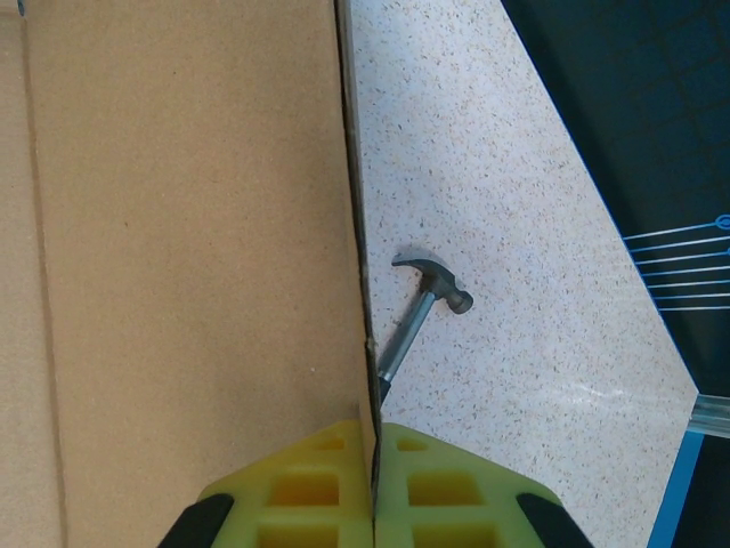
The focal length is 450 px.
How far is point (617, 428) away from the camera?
0.447 m

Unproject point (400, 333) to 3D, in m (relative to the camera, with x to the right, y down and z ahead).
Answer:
(0.023, 0.037, 0.297)

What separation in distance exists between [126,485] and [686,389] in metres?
0.610

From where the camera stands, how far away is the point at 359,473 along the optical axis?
6.9cm

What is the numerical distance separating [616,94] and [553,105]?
0.055 metres

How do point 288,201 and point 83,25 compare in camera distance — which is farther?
point 83,25

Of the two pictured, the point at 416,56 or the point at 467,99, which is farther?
the point at 467,99

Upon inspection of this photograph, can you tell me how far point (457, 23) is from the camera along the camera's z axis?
1.188 ft

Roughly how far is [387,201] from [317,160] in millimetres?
193

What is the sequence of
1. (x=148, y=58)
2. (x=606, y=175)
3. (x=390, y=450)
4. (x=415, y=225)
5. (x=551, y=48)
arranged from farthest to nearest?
(x=606, y=175) > (x=551, y=48) > (x=415, y=225) > (x=148, y=58) > (x=390, y=450)

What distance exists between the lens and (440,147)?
34.0 cm

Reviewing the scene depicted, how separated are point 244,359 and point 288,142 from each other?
2.54 inches

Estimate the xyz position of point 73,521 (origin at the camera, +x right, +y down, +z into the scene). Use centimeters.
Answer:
(-12.1, 10.0, 18.3)

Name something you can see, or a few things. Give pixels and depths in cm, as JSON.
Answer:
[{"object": "cardboard panel", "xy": [183, 228], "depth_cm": 14.7}]

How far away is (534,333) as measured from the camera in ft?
1.263

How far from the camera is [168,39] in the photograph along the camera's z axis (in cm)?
14.7

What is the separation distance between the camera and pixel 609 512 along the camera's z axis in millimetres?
427

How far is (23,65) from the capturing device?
0.191 metres
